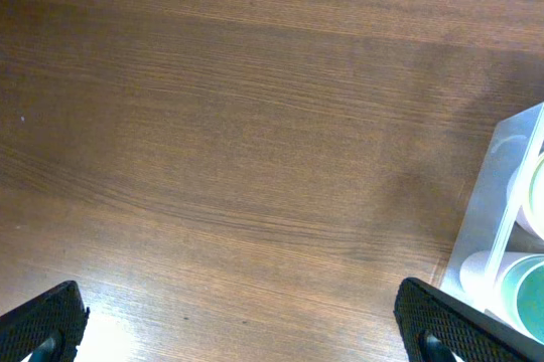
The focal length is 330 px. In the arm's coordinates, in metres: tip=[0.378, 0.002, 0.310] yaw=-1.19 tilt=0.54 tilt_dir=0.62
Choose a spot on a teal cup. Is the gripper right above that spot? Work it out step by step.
Teal cup: at (532, 286)
Spot straight below the gripper: (279, 225)
Gap right in the image: about 0.235 m
Gap up in the image: about -0.046 m
Image right, in the arm's axes = (cos(yaw), sin(yaw)) = (cos(-1.19), sin(-1.19)) = (0.372, -0.928)
Image up, in the arm's axes = (-sin(yaw), cos(yaw)) = (0.928, 0.372)
Move = gap right * image right + gap up * image up = 0.235 * (0.372, -0.928) + (-0.046) * (0.928, 0.372) = (0.045, -0.235) m
New position = tip + move = (0.378, 0.002) + (0.045, -0.235) = (0.423, -0.233) m
Length of the move = sqrt(0.045^2 + (-0.235)^2) = 0.239 m
Lined up (within 0.02 m)? 0.239 >= 0.02, so no
